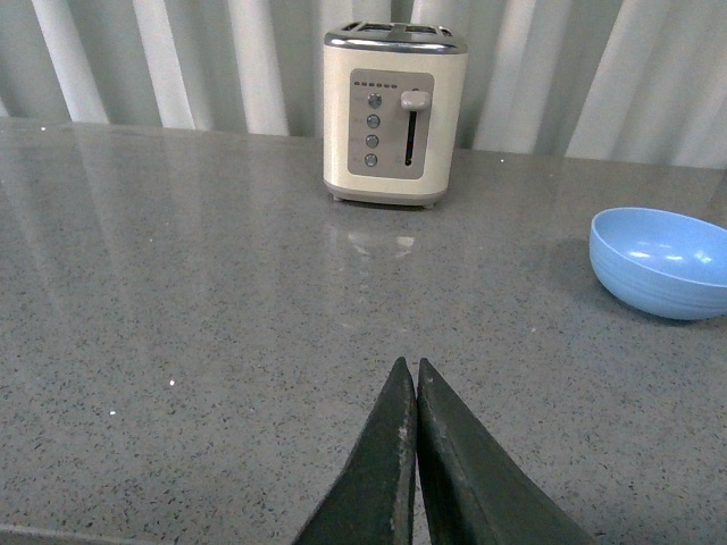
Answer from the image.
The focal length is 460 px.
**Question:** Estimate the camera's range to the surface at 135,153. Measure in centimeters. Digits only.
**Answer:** 70.7

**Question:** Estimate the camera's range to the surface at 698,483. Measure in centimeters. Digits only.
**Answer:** 25.1

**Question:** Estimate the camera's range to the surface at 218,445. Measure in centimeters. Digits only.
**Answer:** 26.0

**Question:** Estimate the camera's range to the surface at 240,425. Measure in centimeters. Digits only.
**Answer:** 27.3

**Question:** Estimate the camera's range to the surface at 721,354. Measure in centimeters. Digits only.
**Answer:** 34.5

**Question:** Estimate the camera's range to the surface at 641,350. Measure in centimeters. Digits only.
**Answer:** 34.6

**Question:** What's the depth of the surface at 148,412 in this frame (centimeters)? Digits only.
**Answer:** 27.8

